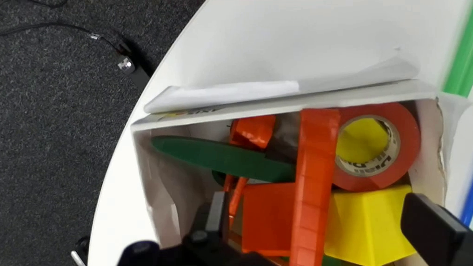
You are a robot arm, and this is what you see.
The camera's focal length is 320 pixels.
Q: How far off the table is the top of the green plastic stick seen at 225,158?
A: 99 mm.
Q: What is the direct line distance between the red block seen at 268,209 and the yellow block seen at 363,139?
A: 83 mm.
